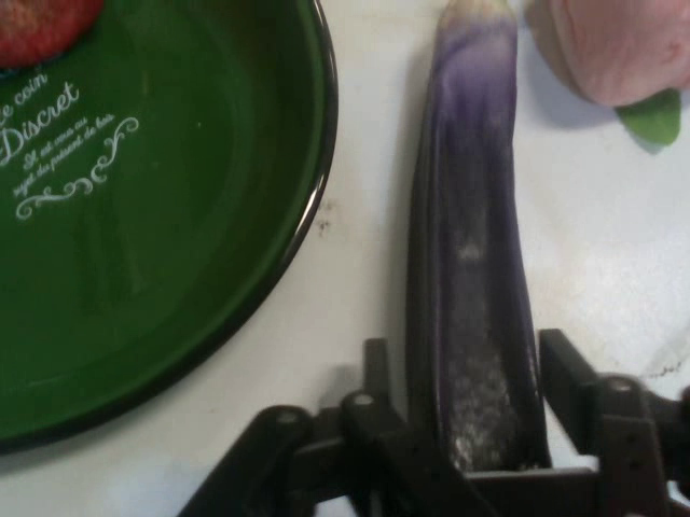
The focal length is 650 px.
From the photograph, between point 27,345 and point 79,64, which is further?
point 79,64

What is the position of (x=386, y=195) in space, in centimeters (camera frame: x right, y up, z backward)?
(1.5, 2.3, -24.1)

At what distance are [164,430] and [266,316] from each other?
0.050 metres

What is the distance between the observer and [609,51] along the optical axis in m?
0.227

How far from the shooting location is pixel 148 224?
0.232m

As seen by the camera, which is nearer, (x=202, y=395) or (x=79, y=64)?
(x=202, y=395)

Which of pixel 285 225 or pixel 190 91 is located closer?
pixel 285 225

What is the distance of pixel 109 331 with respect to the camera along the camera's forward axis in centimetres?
21.8

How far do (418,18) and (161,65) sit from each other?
103 millimetres

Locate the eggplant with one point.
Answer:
(471, 270)

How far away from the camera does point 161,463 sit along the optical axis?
211 millimetres

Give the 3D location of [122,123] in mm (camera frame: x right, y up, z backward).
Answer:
(-83, 50, -243)

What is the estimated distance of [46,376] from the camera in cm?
21.0

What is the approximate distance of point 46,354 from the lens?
0.705 ft

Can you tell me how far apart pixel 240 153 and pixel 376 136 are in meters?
0.051

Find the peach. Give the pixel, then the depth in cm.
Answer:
[624,50], 22.3 cm

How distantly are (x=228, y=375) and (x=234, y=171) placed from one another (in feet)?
0.239

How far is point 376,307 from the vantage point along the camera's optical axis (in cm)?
22.8

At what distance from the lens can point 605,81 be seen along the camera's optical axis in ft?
0.775
